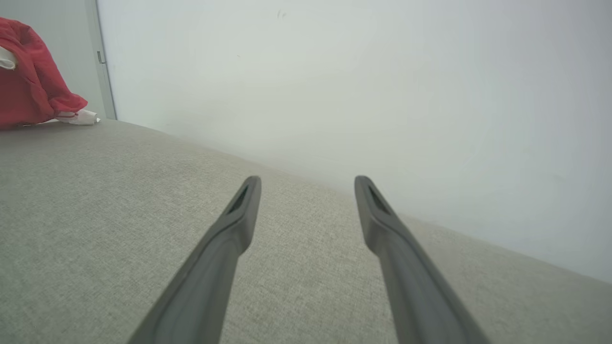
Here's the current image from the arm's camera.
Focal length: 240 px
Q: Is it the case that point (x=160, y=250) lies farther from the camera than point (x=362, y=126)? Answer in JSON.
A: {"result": false}
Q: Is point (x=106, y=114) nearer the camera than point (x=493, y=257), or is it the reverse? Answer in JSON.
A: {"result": "point (x=493, y=257)"}
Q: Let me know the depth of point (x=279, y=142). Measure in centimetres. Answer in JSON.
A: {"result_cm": 57.1}
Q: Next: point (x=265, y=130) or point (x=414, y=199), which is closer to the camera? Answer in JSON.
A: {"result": "point (x=414, y=199)"}
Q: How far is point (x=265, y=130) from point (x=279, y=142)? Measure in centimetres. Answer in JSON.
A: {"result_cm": 4.7}
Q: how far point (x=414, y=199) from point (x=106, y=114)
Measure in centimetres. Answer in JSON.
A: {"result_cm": 101.1}
